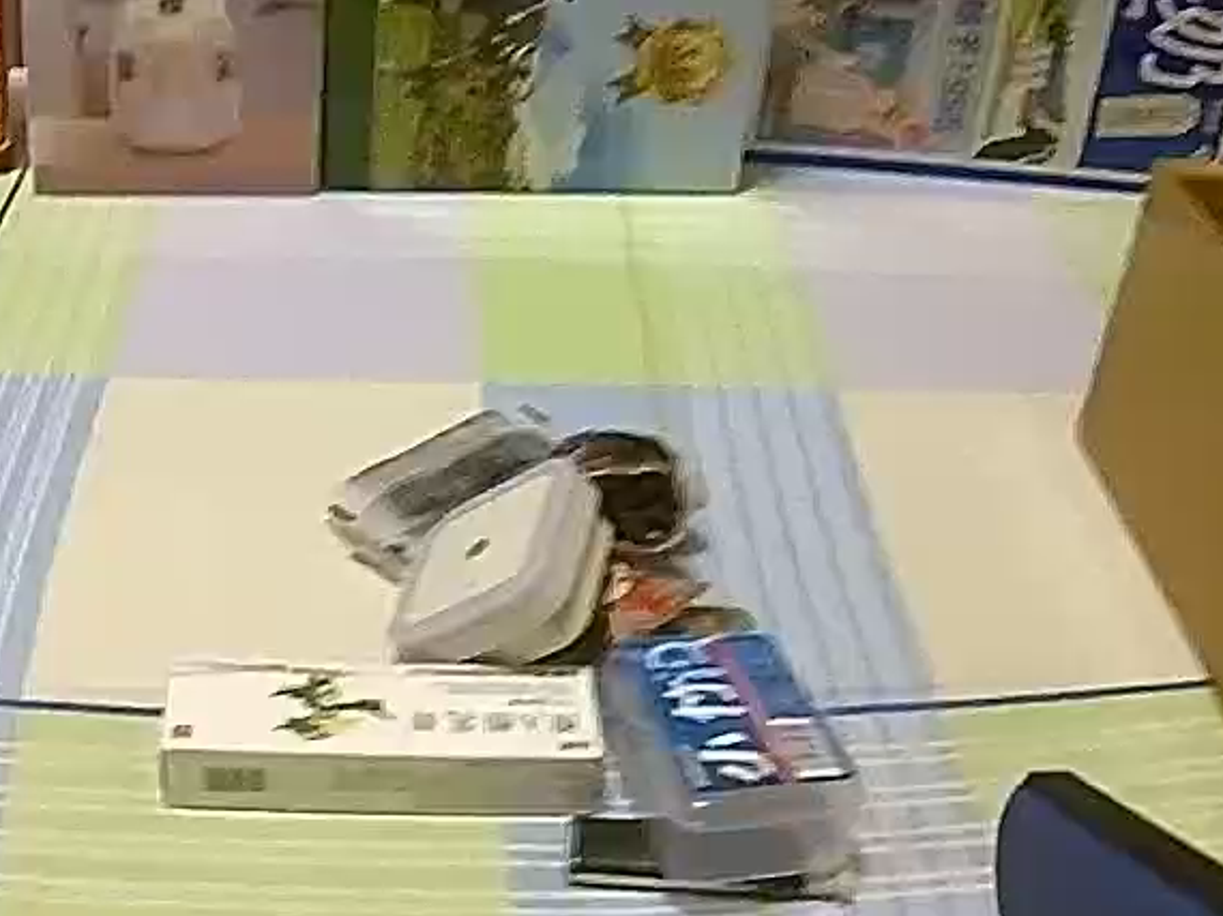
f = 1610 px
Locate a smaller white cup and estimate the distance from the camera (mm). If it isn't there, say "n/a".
n/a

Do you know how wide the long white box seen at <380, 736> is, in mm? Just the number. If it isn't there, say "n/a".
44

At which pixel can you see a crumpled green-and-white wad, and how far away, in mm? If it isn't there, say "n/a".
n/a

